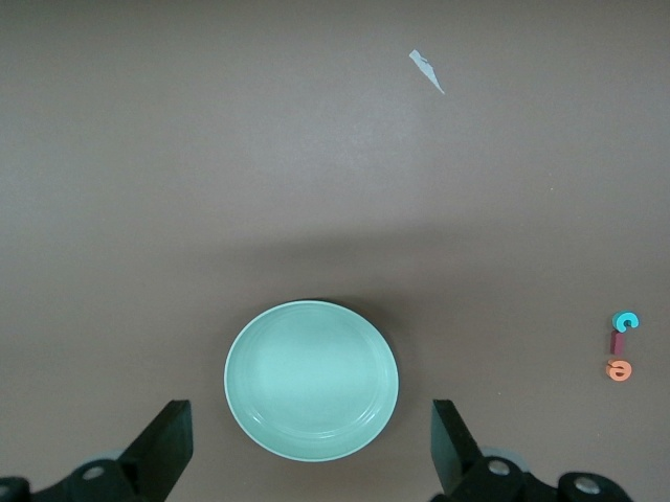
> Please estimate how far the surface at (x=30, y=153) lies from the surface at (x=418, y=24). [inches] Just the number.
17.1
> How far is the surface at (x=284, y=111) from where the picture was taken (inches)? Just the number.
16.7
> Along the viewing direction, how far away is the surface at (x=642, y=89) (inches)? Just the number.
16.3
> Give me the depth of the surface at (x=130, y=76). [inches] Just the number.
16.5
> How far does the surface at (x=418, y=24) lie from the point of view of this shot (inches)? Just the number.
15.9
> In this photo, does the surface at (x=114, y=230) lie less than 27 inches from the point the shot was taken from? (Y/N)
Y
